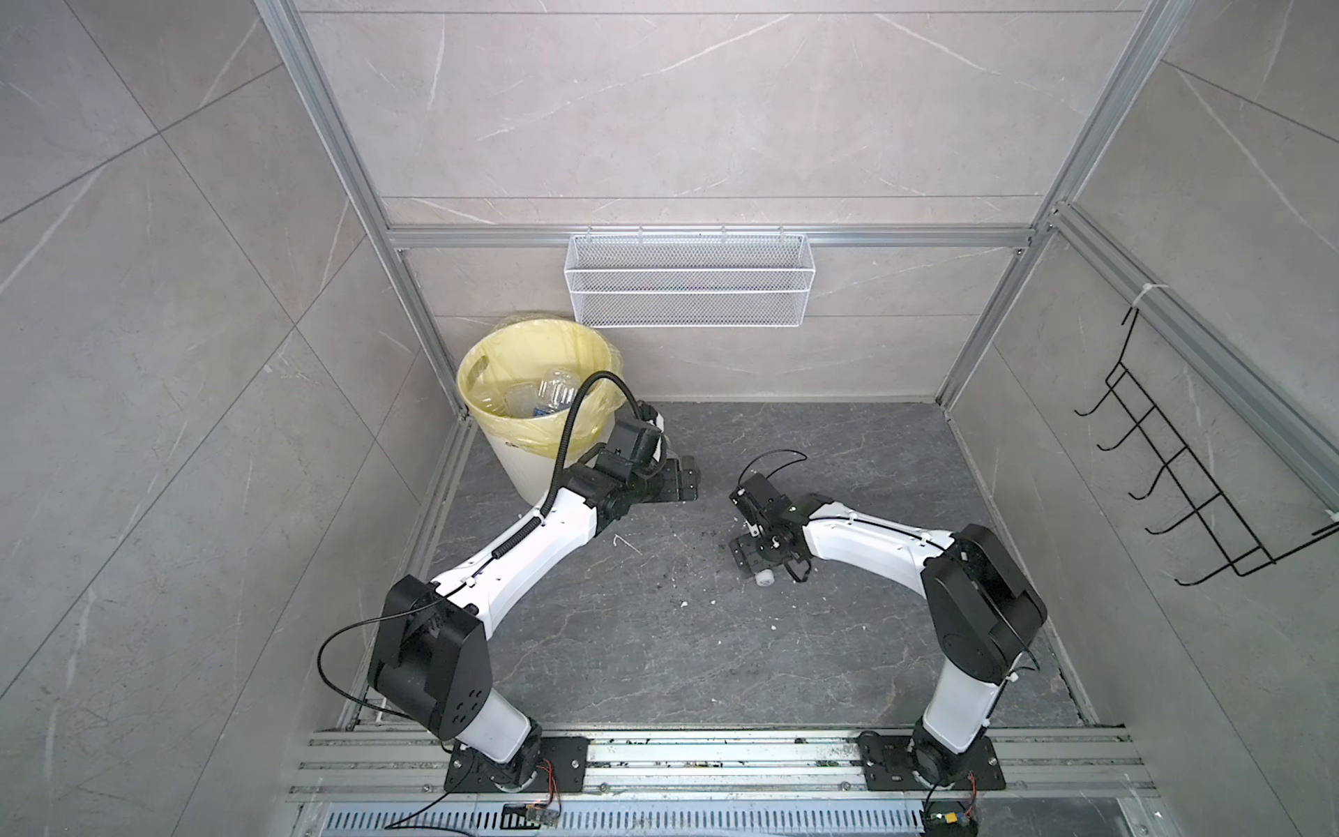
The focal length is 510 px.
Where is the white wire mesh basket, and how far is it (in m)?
(641, 267), 0.999 m
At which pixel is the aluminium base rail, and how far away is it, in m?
(344, 787), 0.734 m
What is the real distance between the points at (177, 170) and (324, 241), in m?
0.248
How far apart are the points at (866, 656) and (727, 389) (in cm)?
65.7
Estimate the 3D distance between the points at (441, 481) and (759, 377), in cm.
77.2
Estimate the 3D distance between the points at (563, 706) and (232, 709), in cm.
42.2
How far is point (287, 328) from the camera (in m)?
0.728
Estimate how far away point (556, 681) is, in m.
0.830
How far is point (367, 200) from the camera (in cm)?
86.8
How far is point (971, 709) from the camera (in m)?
0.573
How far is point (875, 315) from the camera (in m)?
1.087
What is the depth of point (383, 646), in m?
0.451
